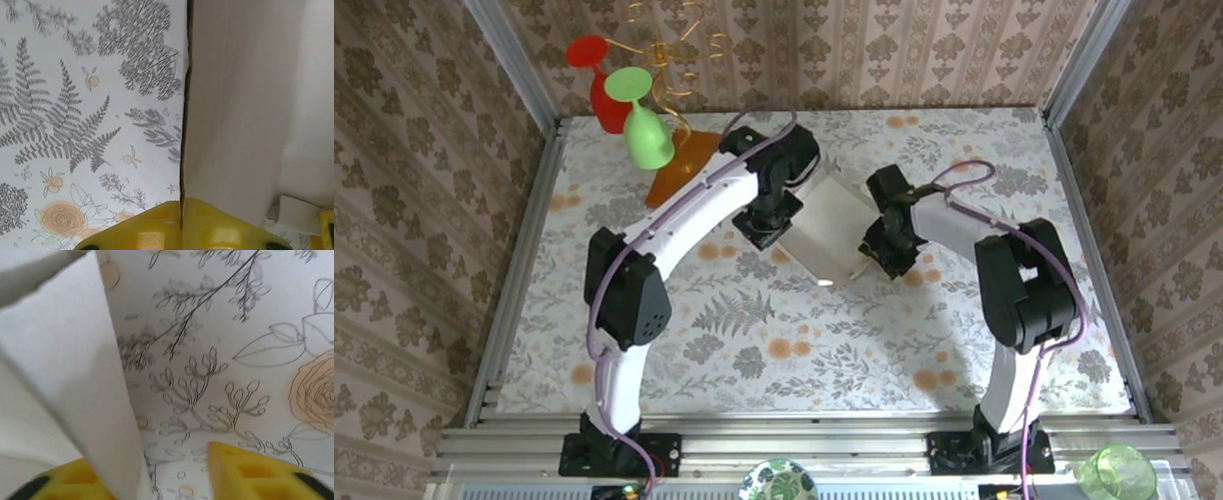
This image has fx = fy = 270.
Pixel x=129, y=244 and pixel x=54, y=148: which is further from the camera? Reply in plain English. That's pixel x=54, y=148.
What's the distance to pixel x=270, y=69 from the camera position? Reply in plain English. It's about 21.7 centimetres away.
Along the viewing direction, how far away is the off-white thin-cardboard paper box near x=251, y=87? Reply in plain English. Maybe 21.9 centimetres.
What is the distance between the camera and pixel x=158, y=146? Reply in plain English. That's 23.4 centimetres.
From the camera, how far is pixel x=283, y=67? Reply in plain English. Maybe 21.7 centimetres.
